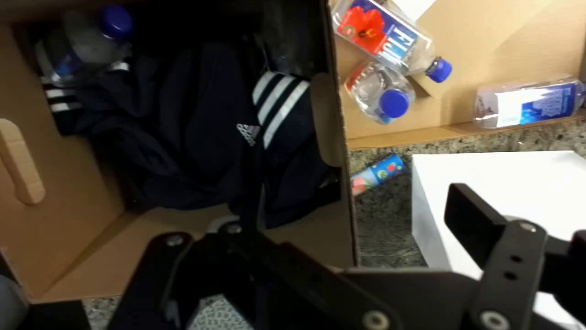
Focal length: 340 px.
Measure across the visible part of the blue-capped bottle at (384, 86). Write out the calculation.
Physical span ≈ 7.1 cm
Edges: (361, 110), (398, 73)
Span in the image = √((398 - 361)² + (110 - 73)²) = 52 px
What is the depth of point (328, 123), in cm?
35.8
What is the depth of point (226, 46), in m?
0.394
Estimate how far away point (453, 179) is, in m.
0.462
